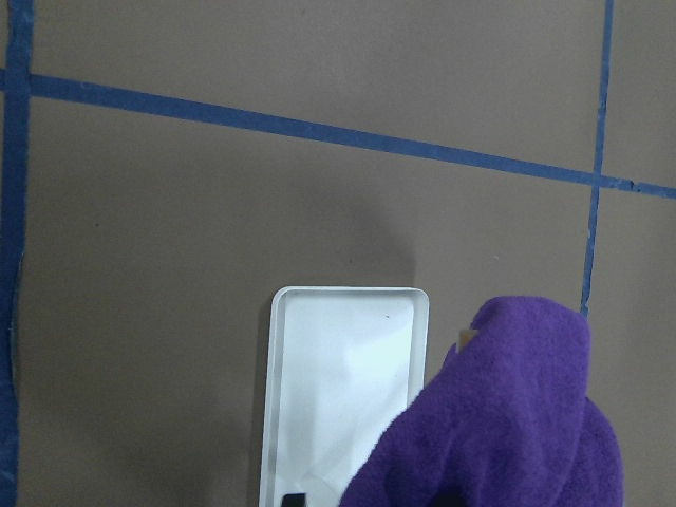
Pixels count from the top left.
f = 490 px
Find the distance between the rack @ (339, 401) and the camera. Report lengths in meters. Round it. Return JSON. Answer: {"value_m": 0.31}
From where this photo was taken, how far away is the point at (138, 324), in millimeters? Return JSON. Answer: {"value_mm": 253}
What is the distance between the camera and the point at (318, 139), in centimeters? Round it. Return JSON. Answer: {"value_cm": 29}
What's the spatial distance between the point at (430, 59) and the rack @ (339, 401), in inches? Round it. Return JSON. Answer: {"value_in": 9}
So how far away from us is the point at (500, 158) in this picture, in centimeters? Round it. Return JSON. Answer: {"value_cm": 36}
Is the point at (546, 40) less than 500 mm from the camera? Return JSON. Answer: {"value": true}
